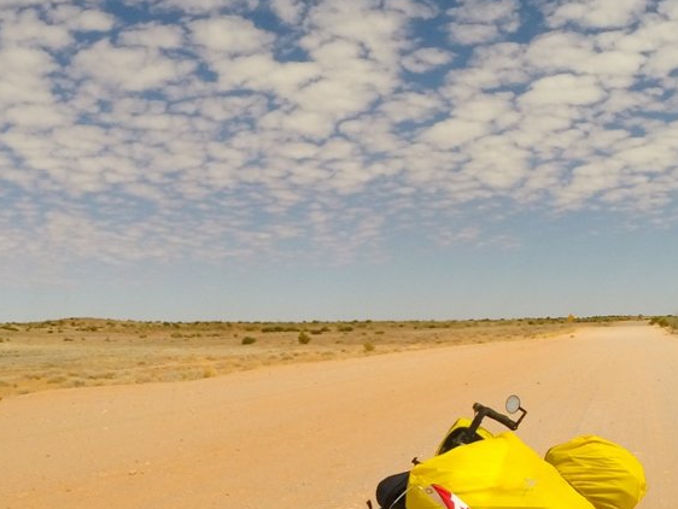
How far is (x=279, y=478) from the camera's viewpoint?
7457mm

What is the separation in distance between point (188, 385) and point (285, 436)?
7.89 meters

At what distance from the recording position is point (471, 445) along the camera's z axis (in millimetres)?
3585

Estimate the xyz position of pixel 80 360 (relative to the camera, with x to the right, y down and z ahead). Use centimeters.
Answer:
(-1195, 511, 3293)

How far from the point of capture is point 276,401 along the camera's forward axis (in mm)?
13881

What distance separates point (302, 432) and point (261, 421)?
128 cm

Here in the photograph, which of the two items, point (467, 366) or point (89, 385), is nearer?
point (89, 385)

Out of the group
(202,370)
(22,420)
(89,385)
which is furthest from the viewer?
(202,370)

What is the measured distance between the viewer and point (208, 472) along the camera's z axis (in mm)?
7763

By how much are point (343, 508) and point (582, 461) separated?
2536 millimetres

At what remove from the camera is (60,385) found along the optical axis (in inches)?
724

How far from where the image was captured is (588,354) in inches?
1028

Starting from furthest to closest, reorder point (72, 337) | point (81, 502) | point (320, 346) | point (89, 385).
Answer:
point (72, 337)
point (320, 346)
point (89, 385)
point (81, 502)

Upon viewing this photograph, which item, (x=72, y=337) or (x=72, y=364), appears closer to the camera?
(x=72, y=364)

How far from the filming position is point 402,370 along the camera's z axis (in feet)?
71.2

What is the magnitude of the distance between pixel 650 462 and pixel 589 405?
4.29 metres

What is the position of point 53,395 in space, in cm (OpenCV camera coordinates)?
(-613, 313, 1528)

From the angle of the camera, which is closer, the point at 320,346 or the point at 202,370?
the point at 202,370

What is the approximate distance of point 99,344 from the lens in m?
56.3

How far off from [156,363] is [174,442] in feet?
67.0

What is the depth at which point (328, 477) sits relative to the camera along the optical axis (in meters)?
7.45

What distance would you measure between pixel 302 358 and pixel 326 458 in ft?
76.7

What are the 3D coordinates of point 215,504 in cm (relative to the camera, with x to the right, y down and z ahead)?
(-115, 239, 649)
